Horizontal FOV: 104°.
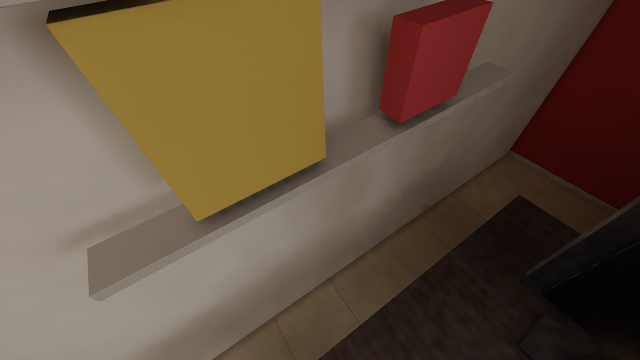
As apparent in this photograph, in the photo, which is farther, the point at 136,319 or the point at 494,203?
the point at 494,203

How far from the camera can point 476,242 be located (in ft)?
3.702

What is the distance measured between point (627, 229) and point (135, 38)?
0.905m

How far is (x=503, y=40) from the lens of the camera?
44.68 inches

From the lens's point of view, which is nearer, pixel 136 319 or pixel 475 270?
pixel 136 319

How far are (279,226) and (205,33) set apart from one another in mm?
813

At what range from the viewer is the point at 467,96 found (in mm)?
848

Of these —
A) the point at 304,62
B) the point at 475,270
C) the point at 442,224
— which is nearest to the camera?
the point at 304,62

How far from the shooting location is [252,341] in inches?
62.76

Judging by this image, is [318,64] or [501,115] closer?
[318,64]

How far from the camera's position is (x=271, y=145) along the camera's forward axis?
0.512m

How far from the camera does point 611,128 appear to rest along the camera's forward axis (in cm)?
187.0

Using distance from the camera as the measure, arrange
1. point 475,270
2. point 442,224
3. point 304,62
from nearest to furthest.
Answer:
point 304,62 < point 475,270 < point 442,224

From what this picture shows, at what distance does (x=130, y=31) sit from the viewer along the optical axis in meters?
0.288

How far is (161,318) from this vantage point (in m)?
0.978

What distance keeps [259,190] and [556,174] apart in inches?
113.60

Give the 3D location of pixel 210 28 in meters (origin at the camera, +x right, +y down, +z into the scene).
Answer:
(-0.144, -0.199, 0.330)

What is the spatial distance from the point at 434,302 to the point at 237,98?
3.316 feet

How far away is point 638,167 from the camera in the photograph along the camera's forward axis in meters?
1.842

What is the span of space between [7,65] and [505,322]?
1440mm

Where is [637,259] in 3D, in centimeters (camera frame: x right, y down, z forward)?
(63.8, 16.0, 50.5)

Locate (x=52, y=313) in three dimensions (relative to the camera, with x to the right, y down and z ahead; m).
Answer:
(-0.726, 0.362, 0.682)

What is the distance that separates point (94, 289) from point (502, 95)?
2009mm
